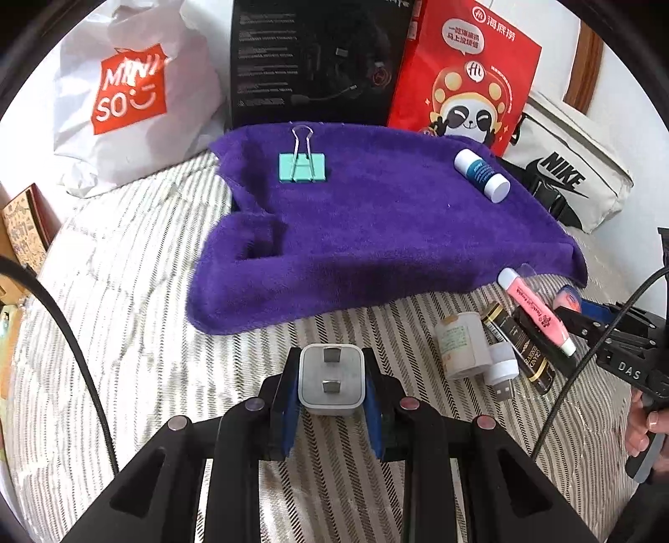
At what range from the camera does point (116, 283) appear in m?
0.142

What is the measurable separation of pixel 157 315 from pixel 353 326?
0.122m

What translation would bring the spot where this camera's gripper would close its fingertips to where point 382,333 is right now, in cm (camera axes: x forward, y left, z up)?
(1.5, -3.0, 1.0)

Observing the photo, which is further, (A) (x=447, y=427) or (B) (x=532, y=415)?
(B) (x=532, y=415)

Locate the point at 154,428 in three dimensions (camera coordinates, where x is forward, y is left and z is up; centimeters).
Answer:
(9.5, 9.1, -7.2)

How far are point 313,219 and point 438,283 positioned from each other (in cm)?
10.2

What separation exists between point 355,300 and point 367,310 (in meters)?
0.015

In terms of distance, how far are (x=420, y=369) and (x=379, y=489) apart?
0.230 ft

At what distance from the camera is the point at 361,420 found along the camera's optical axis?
0.114 m

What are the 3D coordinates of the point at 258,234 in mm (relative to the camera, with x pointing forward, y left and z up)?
(141, 42, 32)

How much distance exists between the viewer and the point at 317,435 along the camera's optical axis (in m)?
0.108

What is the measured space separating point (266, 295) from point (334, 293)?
0.114ft

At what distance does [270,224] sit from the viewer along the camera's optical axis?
6.15 inches

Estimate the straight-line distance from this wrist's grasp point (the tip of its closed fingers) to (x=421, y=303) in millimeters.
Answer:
71

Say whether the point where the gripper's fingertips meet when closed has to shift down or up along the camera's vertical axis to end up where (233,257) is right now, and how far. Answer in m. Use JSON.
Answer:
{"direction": "up", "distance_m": 0.050}

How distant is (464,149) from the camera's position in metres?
0.282

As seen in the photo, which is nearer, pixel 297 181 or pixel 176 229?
pixel 176 229

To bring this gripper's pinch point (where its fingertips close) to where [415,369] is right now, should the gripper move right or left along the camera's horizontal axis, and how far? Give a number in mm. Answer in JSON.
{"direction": "right", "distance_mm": 48}

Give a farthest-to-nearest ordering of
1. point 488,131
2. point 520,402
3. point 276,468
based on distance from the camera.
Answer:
point 488,131
point 520,402
point 276,468

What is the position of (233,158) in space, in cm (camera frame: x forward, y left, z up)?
(17.8, 7.9, 10.7)

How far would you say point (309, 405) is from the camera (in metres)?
0.087

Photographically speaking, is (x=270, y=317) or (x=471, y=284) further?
(x=471, y=284)

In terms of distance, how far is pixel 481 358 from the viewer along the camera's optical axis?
0.370 ft

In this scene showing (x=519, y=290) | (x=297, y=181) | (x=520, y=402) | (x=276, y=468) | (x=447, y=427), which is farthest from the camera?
(x=297, y=181)

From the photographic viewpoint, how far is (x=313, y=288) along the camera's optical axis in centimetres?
12.8

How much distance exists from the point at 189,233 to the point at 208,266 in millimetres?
78

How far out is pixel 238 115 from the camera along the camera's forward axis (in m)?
0.247
